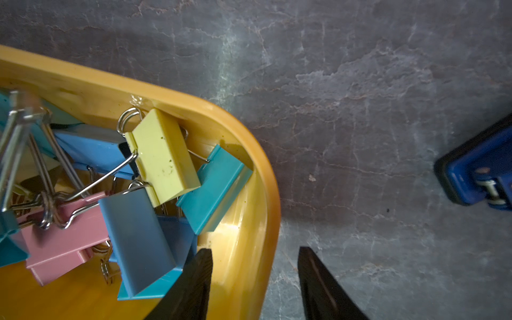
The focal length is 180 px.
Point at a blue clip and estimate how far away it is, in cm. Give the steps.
Location: (205, 203)
Endpoints: (190, 223), (235, 158)
Size in the image = sqrt((235 - 190)**2 + (223 - 158)**2) = 79 px
Real size ~ 4.9 cm
Distance = focal length * real size / size in the image = 180 * 4.9 / 79 = 11.2 cm
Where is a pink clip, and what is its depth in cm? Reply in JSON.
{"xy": [59, 248], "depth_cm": 11.5}
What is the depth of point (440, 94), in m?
0.132
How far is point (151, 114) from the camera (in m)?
0.111
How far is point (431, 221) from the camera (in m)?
0.140
